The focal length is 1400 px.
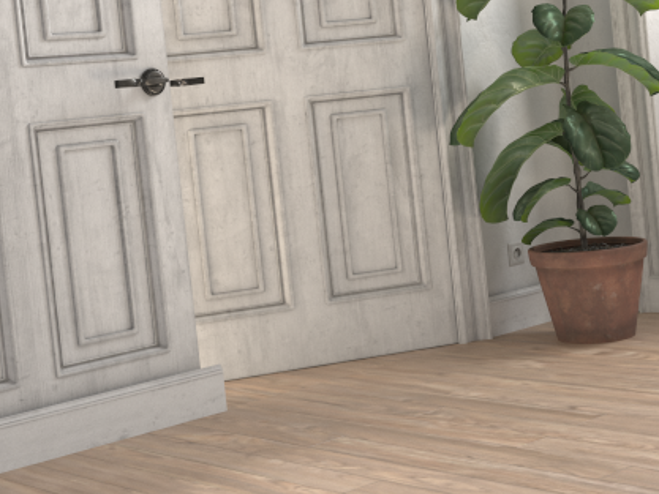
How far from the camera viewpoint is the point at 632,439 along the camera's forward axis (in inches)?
133

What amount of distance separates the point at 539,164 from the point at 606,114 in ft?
2.11

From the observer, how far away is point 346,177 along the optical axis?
472 cm

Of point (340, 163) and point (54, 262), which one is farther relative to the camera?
point (340, 163)

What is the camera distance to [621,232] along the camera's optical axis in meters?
5.17

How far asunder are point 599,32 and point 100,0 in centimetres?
201

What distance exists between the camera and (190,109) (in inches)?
178

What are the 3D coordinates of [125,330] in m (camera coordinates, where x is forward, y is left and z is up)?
(4.01, 0.58, -0.24)

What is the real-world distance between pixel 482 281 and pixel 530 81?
73 cm

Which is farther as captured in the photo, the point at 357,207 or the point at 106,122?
the point at 357,207

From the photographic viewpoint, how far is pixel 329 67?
15.3 ft

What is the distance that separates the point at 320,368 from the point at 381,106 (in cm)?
91

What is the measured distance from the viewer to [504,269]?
5.00 m

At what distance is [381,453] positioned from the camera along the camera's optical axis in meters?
3.49

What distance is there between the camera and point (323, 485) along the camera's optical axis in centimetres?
326

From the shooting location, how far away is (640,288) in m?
4.68

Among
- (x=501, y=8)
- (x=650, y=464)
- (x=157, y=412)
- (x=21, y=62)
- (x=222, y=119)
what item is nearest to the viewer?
(x=650, y=464)

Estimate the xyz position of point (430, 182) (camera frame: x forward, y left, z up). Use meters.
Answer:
(4.80, -0.35, 0.22)

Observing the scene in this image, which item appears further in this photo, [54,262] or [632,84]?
[632,84]

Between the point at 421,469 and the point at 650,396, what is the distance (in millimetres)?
815

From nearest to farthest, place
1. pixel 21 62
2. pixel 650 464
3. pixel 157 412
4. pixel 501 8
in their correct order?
pixel 650 464 → pixel 21 62 → pixel 157 412 → pixel 501 8

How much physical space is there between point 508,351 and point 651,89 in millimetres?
979

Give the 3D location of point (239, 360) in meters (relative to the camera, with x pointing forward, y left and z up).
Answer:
(4.63, 0.30, -0.37)
